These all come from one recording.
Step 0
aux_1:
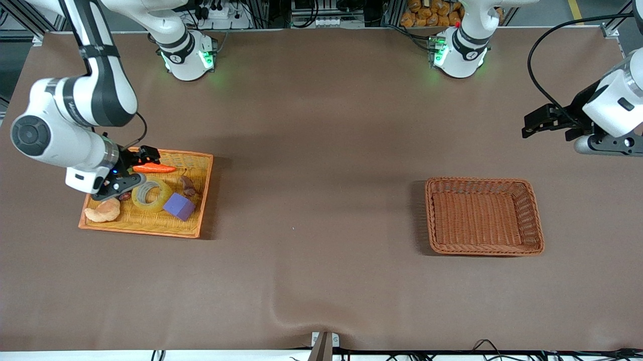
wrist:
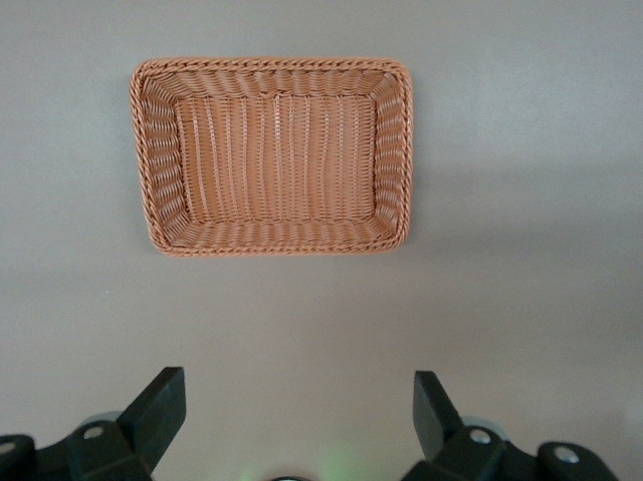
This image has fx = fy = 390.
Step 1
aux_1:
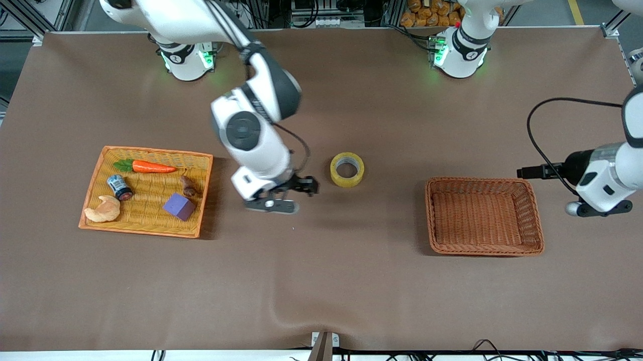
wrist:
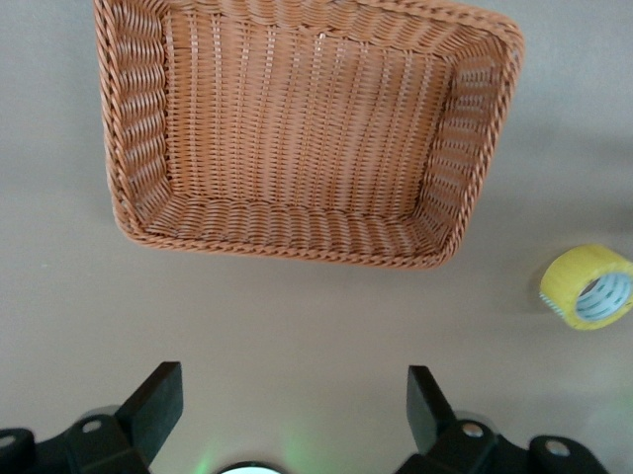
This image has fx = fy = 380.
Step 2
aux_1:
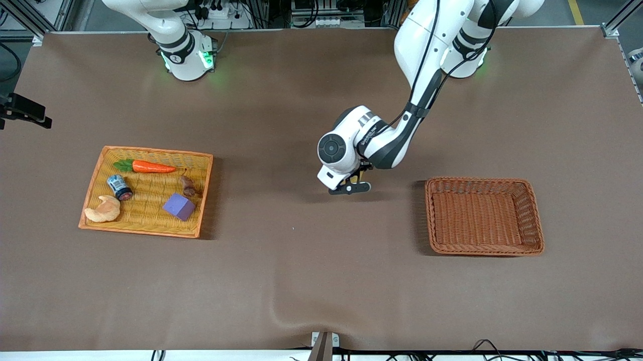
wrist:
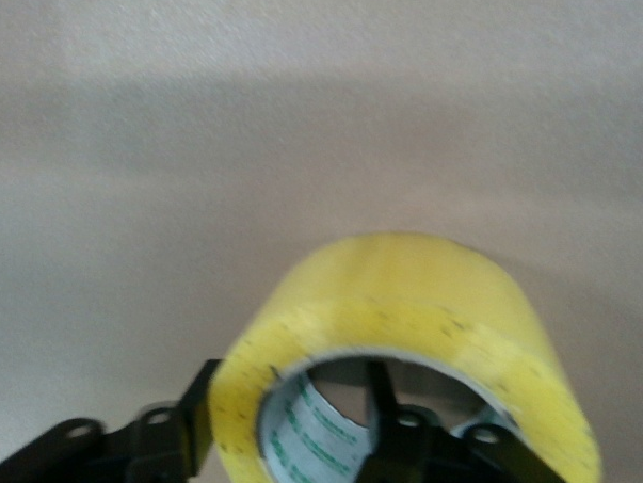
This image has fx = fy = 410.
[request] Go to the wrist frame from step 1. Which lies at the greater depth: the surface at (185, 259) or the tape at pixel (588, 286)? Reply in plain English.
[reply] For the surface at (185, 259) versus the tape at pixel (588, 286), the deeper object is the tape at pixel (588, 286).
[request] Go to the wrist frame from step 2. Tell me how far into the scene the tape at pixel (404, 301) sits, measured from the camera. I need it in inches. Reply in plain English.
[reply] The range from the camera to the tape at pixel (404, 301) is 3.8 inches.
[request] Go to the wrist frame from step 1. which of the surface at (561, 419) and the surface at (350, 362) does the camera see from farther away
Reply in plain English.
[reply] Depth comparison of the surface at (561, 419) and the surface at (350, 362): the farther is the surface at (561, 419).
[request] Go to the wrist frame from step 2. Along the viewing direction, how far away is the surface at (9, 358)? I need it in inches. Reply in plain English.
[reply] Looking through the camera, the surface at (9, 358) is about 8.6 inches away.
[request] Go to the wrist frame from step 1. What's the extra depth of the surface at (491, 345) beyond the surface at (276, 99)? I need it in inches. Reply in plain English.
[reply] The front-to-back separation from the surface at (276, 99) back to the surface at (491, 345) is 8.2 inches.
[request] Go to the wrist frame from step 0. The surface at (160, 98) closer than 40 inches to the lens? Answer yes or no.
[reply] yes
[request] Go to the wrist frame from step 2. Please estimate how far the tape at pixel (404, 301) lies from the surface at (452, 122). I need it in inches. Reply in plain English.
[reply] Going straight from the tape at pixel (404, 301) to the surface at (452, 122) covers 2.3 inches.
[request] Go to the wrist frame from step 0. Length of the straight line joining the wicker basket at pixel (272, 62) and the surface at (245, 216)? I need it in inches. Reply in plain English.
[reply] A string stretched from the wicker basket at pixel (272, 62) to the surface at (245, 216) would measure 8.3 inches.
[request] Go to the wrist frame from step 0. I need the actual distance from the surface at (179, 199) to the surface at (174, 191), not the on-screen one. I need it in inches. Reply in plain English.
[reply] The distance of the surface at (179, 199) from the surface at (174, 191) is about 0.5 inches.
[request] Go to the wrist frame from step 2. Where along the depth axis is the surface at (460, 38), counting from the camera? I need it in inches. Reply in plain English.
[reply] The distance between the lens and the surface at (460, 38) is 4.5 inches.
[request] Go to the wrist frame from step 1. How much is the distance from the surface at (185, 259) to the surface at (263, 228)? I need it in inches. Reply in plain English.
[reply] The 3D distance between the surface at (185, 259) and the surface at (263, 228) comes to 4.5 inches.
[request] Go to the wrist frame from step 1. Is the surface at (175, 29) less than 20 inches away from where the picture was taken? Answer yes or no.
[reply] yes
